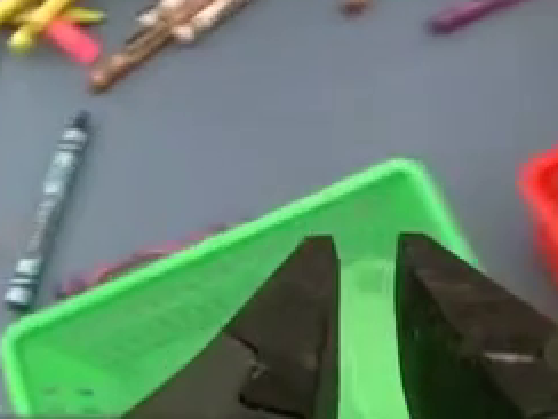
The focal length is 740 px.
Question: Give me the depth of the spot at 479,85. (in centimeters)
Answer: 32.2 centimeters.

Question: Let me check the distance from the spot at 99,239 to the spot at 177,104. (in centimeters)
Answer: 6.9 centimeters.

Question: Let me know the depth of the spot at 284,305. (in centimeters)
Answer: 8.2 centimeters.

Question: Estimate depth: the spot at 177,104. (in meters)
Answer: 0.332 meters.

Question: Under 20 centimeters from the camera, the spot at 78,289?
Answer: Nope.

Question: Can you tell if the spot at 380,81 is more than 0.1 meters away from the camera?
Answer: Yep.

